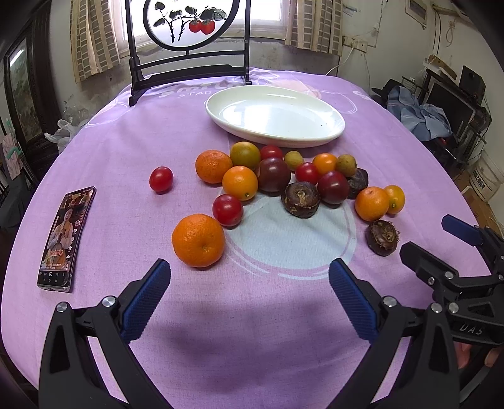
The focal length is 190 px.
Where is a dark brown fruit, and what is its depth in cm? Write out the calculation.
Position in the image: (300, 198)
Opposite edges: (284, 190), (318, 207)
Size in pixels = √((318 - 284)² + (207 - 190)²) = 38 px
Actual size ≈ 4.0 cm
Depth = focal length · actual size / size in pixels = 190 · 4.0 / 38 = 20.0 cm
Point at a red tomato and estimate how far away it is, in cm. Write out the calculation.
Position in the image: (226, 209)
Opposite edges: (213, 203), (241, 217)
Size in pixels = √((241 - 213)² + (217 - 203)²) = 31 px
Actual size ≈ 3.0 cm
Depth = focal length · actual size / size in pixels = 190 · 3.0 / 31 = 18.4 cm
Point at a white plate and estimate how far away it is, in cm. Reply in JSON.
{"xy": [261, 114], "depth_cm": 34.1}
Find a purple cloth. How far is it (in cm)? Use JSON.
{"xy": [256, 330], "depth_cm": 13.1}
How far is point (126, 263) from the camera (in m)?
0.160
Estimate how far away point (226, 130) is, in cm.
26.4
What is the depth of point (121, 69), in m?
0.776
